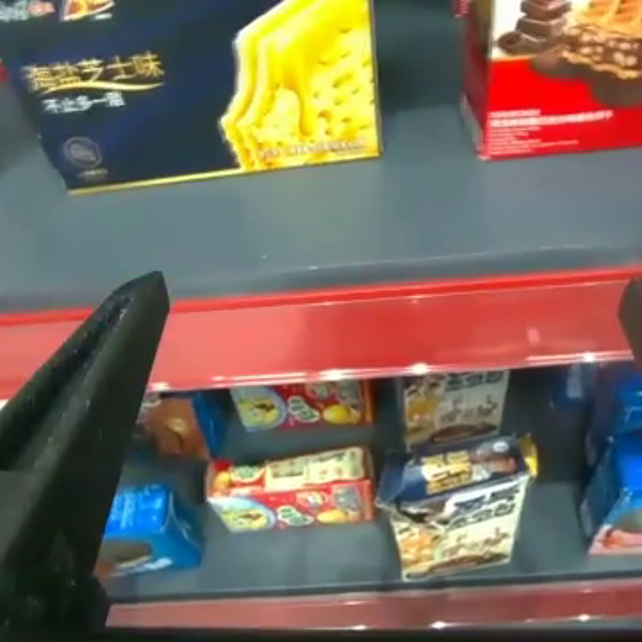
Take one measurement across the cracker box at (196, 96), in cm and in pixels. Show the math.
Physical span ≈ 16.0 cm
Edges: (20, 96), (375, 96)
Span in the image = 375 - 20 = 355 px
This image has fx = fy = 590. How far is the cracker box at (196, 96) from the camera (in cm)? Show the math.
Distance = focal length × physical span / span in the image = 590 × 16.0 / 355 = 26.6 cm
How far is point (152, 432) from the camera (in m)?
0.612
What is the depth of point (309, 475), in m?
0.550
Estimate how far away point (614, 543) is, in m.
0.541
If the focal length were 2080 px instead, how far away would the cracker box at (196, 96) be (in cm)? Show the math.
Distance = focal length × physical span / span in the image = 2080 × 16.0 / 355 = 93.7 cm
